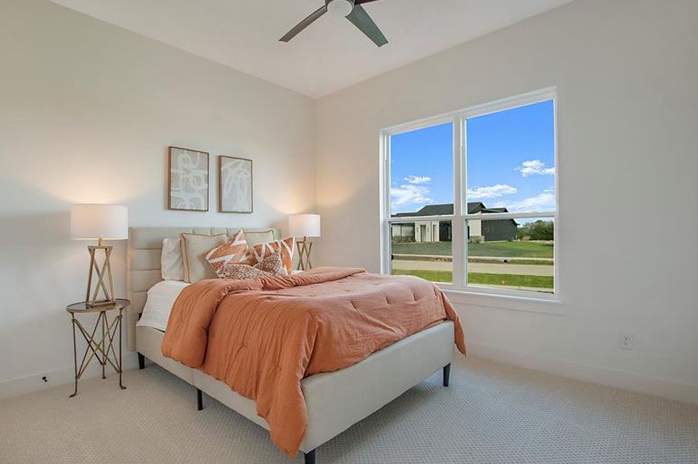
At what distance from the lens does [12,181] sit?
2475 mm

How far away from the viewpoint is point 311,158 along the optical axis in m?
4.72

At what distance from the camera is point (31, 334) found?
2537mm

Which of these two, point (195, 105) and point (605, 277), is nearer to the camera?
point (605, 277)

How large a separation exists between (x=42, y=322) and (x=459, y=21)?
4.03 meters

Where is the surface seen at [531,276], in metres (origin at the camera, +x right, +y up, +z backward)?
(1.58, -0.39, -3.23)

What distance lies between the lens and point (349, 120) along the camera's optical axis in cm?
443

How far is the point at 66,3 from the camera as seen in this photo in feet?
8.82

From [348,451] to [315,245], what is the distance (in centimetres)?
300

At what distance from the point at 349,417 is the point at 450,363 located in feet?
3.81

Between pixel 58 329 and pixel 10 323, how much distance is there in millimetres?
288

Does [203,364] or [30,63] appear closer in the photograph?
[203,364]

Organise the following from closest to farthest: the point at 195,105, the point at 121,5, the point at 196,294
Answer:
the point at 196,294 < the point at 121,5 < the point at 195,105

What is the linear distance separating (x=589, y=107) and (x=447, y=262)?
1729mm

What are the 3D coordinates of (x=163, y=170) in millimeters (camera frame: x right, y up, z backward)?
(-1710, 564, -3290)

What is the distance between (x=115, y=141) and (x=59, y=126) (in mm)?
381

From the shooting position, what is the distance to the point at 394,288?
7.88 feet

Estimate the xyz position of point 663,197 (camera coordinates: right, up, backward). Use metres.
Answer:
(2.14, 0.23, -2.58)

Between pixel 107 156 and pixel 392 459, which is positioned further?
pixel 107 156

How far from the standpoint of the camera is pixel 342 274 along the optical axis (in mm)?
2921

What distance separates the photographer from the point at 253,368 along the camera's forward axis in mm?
1776

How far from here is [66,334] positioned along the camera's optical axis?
2687 mm

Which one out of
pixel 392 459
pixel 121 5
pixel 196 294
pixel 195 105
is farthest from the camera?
pixel 195 105
